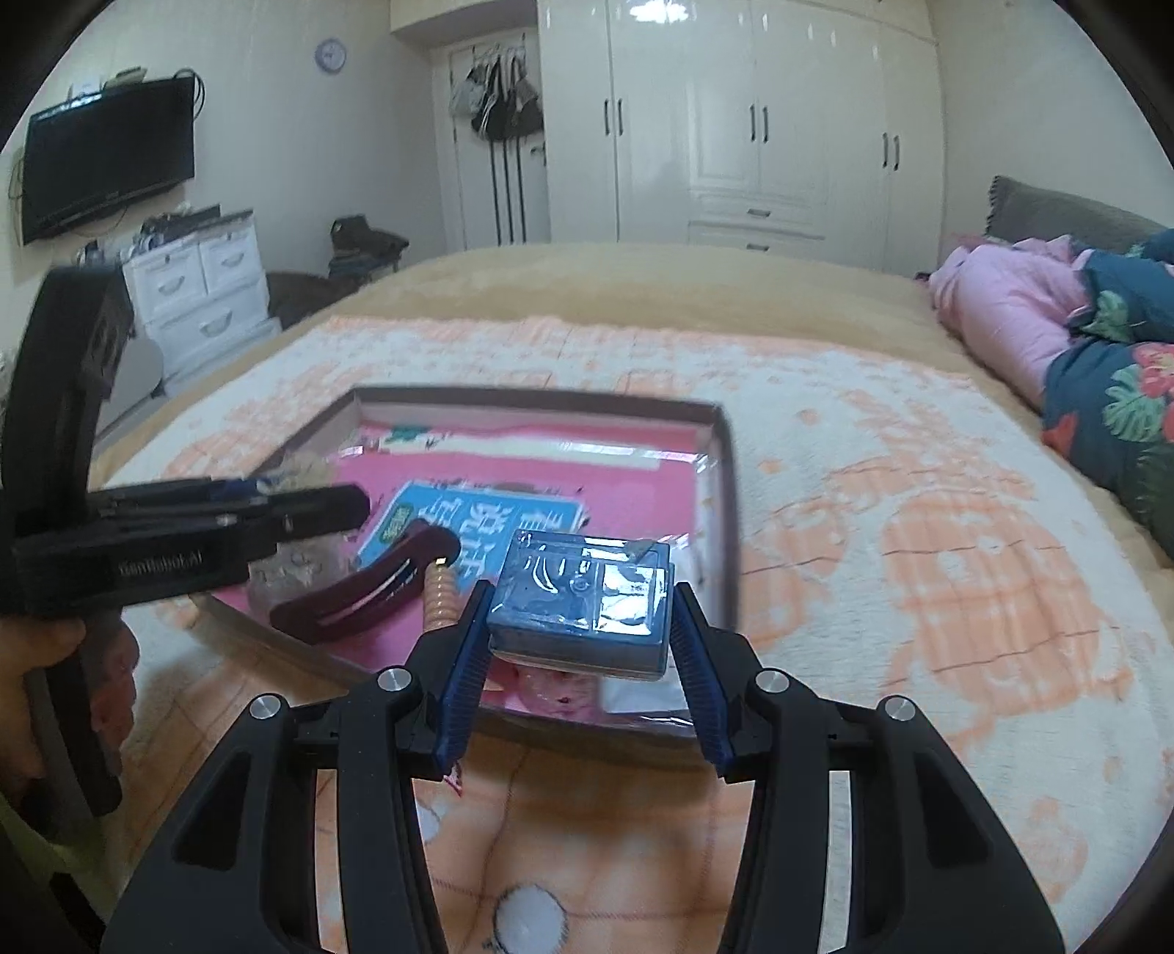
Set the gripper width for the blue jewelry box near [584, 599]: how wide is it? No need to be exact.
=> 4 cm
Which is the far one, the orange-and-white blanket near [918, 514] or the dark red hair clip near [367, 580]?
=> the orange-and-white blanket
